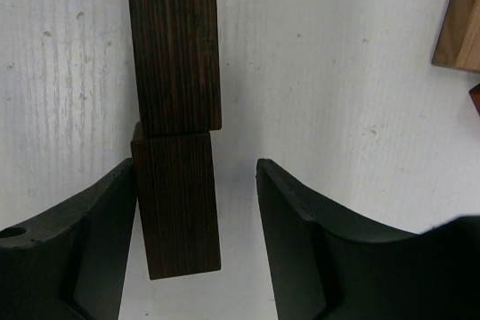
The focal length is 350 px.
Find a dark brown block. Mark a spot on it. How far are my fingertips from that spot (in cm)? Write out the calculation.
Where the fingertips would meet: pixel (199, 157), depth ≈ 14.9 cm
Dark brown block: pixel (173, 9), depth ≈ 11.4 cm
Ahead = object depth − fingertip depth = 11.4 − 14.9 = -3.5 cm
Right of the fingertips ≈ -0.8 cm
Down from the fingertips ≈ -5.2 cm
Straight-line distance = √(ahead² + right² + down²) = √((-3.5)² + (-0.8)² + (-5.2)²) = 6.3 cm
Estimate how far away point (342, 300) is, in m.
0.063
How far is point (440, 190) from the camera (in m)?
0.179
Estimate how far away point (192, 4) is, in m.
0.114
